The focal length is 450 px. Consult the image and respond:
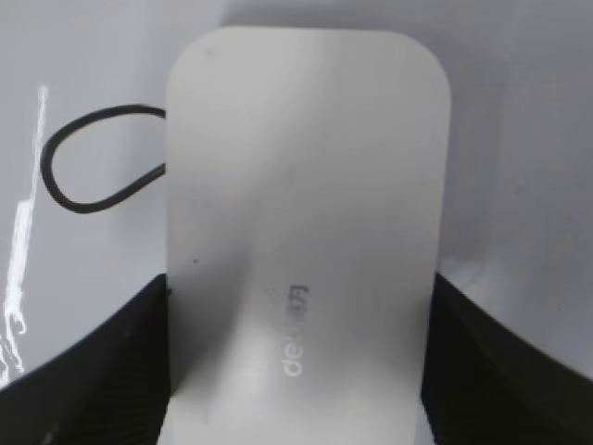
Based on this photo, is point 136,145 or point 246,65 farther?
point 136,145

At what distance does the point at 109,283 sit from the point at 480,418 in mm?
124

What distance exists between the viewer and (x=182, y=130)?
98 mm

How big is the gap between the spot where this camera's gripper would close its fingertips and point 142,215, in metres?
0.062

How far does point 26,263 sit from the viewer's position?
0.158m

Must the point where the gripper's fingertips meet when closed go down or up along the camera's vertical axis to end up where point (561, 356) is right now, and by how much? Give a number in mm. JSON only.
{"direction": "down", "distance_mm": 24}

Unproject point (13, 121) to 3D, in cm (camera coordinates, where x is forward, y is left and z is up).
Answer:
(14.7, 9.1, 2.7)

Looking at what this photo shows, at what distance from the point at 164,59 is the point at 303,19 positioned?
43mm

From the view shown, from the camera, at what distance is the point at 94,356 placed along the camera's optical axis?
0.079 meters

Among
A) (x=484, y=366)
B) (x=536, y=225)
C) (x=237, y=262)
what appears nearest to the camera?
(x=484, y=366)

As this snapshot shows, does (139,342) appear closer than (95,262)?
Yes

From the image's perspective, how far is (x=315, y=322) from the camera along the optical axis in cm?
10.1

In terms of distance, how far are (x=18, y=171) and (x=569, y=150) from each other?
6.79 inches

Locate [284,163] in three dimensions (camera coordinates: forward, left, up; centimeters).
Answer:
(9.6, 0.3, 0.9)

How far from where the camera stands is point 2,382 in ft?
0.561

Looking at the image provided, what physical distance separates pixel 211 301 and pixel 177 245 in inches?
0.58

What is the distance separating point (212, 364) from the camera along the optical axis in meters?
0.105

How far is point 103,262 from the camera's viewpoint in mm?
156

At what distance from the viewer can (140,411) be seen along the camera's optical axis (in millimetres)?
88

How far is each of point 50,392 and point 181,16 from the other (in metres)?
0.107

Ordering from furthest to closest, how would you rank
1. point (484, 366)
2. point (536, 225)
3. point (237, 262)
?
point (536, 225) → point (237, 262) → point (484, 366)

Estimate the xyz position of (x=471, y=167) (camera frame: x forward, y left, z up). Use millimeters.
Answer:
(138, -52, 12)

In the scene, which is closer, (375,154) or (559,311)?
(375,154)

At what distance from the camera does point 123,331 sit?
87 millimetres

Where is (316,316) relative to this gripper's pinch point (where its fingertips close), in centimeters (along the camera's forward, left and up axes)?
(-2.0, -0.5, 0.1)

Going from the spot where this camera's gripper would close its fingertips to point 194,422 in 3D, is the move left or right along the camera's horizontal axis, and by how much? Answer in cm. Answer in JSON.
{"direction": "left", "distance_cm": 2.3}

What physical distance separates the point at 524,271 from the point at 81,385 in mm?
128
